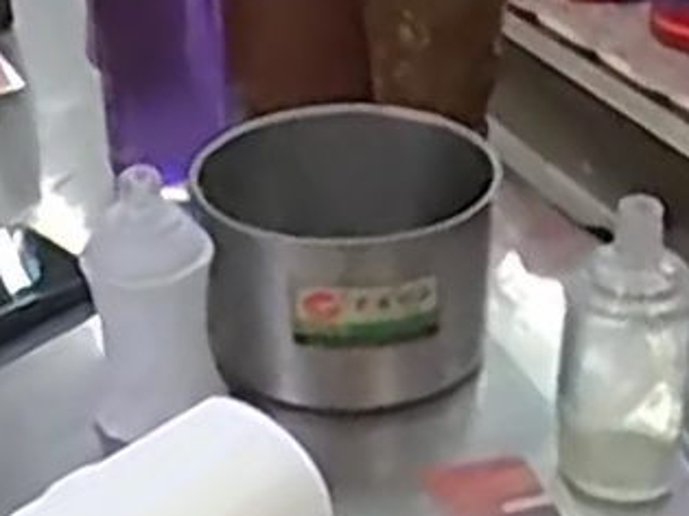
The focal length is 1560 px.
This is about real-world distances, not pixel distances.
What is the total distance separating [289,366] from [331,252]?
0.063 metres

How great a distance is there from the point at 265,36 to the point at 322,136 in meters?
0.255

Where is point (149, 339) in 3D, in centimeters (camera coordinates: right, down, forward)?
(-8.6, 3.6, 68.7)

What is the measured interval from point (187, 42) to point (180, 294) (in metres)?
0.231

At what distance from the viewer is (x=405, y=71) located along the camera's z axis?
89.0cm

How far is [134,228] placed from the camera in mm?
652

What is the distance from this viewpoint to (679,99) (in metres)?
0.910

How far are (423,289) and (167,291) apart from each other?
4.34 inches

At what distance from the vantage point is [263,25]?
987 mm

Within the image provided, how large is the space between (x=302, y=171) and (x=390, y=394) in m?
0.125

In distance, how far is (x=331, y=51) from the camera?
1.001m

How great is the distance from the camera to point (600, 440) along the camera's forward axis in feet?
2.160

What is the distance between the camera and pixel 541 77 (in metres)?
0.953

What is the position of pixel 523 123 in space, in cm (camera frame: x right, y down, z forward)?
(11.0, -8.4, 97.4)

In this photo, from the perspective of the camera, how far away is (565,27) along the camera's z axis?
1031 millimetres

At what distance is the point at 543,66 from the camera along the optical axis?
0.948 metres

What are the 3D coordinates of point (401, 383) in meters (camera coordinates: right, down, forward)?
(0.025, 0.055, 0.699)
